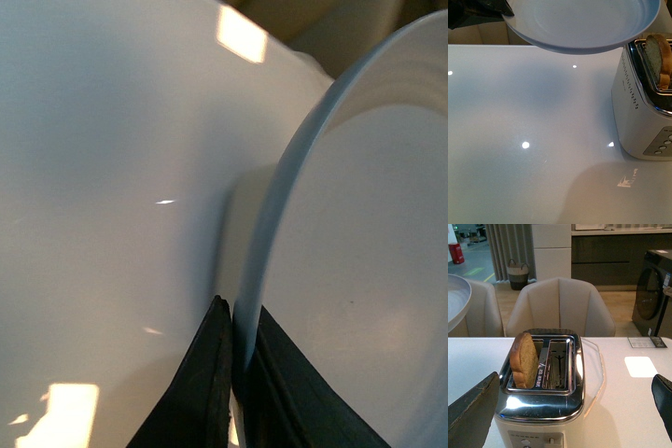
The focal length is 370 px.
[request] Depth reading at the pale blue-white plate at <387, 262> in centimetres?
[reply] About 15.1 cm
[request] Given the spot at <344, 190> and the spot at <110, 114>, return the one closer to the camera.
[reply] The spot at <344, 190>
[request] Which lies at a shorter distance from the camera: the spot at <18, 148> or the spot at <307, 138>?
[reply] The spot at <307, 138>
